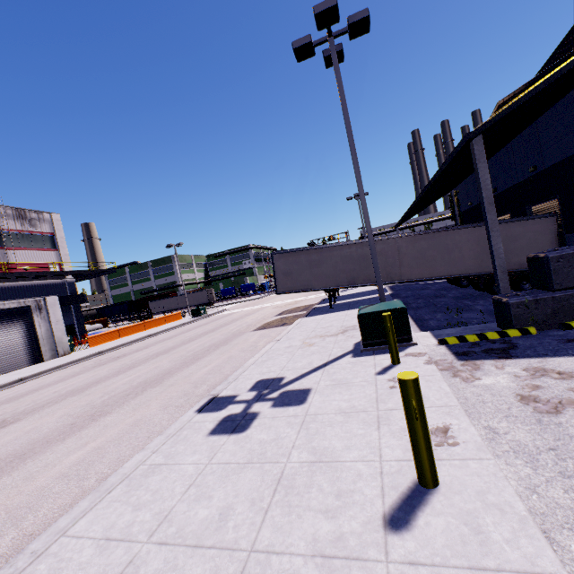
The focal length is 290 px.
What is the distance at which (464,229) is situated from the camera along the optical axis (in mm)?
15625

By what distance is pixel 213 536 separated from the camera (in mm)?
2986

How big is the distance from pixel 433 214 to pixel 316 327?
71161mm

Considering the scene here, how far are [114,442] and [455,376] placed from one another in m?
7.34

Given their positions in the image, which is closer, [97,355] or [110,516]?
[110,516]

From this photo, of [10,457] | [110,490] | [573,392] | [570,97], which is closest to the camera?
[110,490]

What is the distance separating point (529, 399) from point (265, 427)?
425 centimetres

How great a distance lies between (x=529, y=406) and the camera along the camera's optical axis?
4.28m

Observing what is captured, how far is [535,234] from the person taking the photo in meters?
14.8

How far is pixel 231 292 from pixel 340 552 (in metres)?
72.8

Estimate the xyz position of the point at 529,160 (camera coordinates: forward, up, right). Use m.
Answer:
(15.92, 6.99, 13.46)

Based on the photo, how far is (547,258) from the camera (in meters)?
7.20

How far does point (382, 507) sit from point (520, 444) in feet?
6.77

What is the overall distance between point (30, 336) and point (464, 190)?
37747mm

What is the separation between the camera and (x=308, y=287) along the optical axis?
18.2 meters

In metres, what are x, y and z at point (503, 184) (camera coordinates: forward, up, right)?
(19.17, 6.86, 14.47)

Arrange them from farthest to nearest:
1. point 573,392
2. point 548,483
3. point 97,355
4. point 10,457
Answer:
point 97,355 > point 10,457 > point 573,392 > point 548,483

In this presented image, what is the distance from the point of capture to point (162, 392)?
29.8 ft

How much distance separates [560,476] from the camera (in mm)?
3006

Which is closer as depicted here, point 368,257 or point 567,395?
point 567,395

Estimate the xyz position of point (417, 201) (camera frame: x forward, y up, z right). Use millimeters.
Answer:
(16797, 5013, 7637)

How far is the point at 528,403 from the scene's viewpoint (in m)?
4.38

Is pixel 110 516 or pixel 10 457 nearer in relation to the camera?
pixel 110 516
